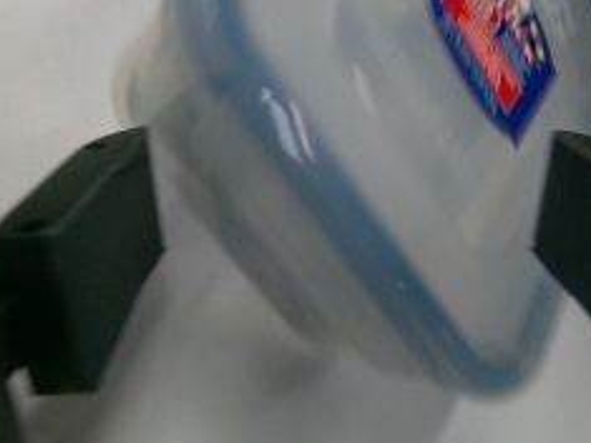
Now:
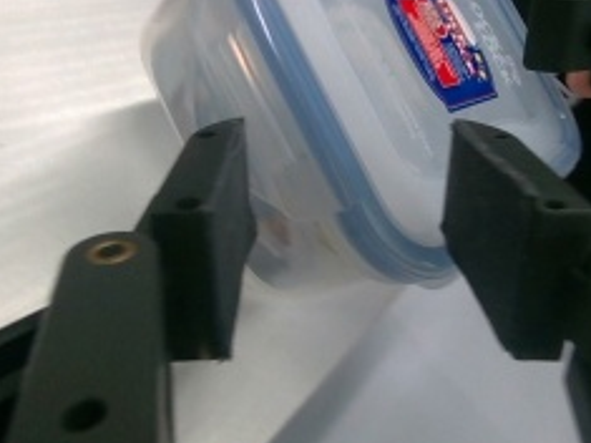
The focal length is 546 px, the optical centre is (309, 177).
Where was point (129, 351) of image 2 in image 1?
on the gripper
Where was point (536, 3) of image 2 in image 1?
moved
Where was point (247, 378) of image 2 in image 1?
out of view
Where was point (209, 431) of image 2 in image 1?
out of view
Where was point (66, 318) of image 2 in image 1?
on the gripper
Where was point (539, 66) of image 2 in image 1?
moved
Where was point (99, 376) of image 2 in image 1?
on the gripper
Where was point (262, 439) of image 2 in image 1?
out of view
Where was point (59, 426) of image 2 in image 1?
on the gripper
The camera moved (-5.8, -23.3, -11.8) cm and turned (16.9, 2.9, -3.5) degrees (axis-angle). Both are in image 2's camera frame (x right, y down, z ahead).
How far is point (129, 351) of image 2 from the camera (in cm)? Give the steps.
Same point in image 1: it moves with the camera, so can't triangulate
Depth ≈ 5.8 cm
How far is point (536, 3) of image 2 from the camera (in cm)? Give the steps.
Same point in image 1: it moved, so can't triangulate
Depth ≈ 16.4 cm
